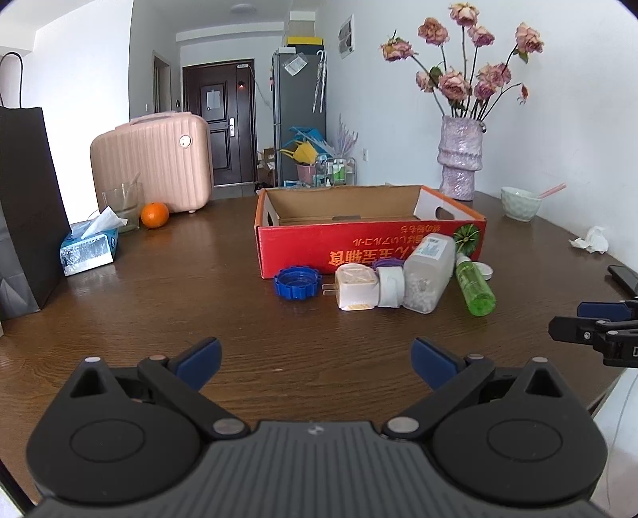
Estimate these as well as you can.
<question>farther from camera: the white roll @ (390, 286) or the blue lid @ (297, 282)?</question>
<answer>The blue lid, it's more distant.</answer>
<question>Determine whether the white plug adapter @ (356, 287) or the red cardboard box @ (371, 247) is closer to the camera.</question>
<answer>The white plug adapter is closer to the camera.</answer>
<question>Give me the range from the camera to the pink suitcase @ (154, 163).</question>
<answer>57.9 cm.</answer>
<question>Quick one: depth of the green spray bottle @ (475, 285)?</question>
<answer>Looks like 30.8 cm.</answer>
